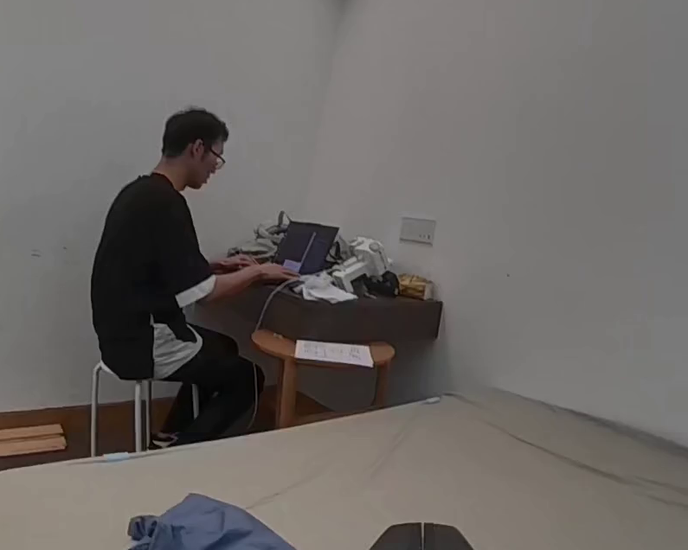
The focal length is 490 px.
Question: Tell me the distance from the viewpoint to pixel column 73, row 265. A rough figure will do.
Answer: 183 cm

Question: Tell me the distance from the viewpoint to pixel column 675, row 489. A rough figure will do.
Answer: 85 cm

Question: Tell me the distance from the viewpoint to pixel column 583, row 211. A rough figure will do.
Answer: 137 cm

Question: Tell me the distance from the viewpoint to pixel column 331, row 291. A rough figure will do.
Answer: 153 cm

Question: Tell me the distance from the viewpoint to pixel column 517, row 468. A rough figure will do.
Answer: 97 cm

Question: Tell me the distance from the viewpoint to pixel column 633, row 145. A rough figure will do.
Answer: 125 cm

